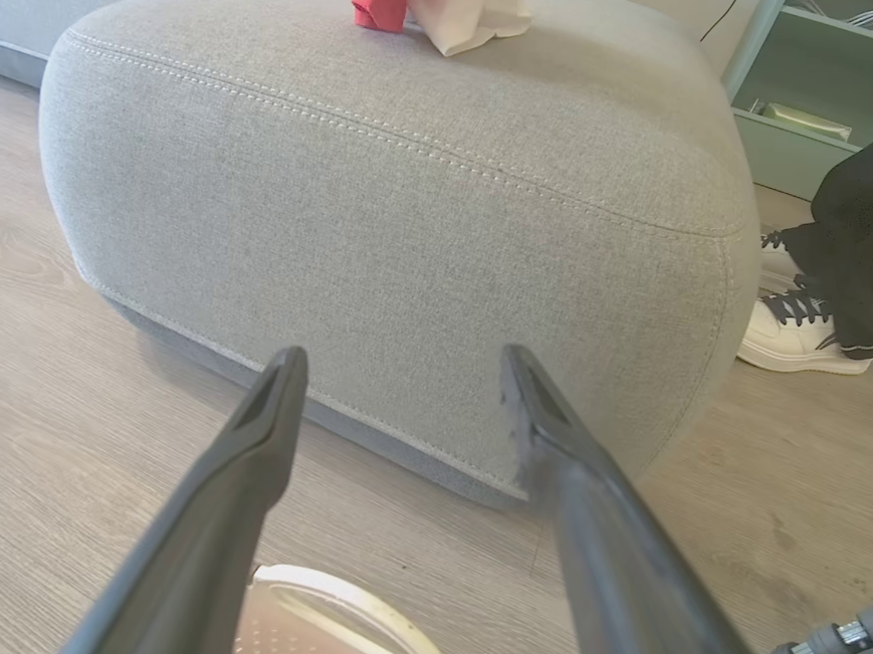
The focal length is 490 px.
The vertical direction in the picture that takes the blue-grey cushion located at x=356, y=197 to the cream perforated plastic basket located at x=320, y=631 is down.
Vertical direction in the photo, the red cloth located at x=374, y=8 to the cream perforated plastic basket located at x=320, y=631: down.
